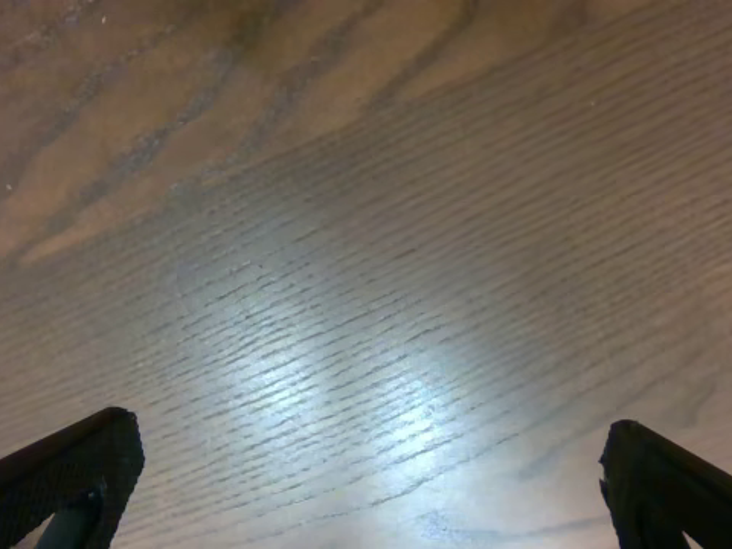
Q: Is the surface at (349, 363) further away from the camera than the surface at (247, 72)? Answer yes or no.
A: Yes.
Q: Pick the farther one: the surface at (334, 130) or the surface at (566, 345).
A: the surface at (566, 345)
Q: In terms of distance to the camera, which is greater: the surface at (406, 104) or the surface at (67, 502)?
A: It would be the surface at (406, 104).
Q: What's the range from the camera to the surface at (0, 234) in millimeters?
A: Around 185 mm.
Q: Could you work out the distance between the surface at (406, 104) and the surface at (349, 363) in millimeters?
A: It's about 105 mm.
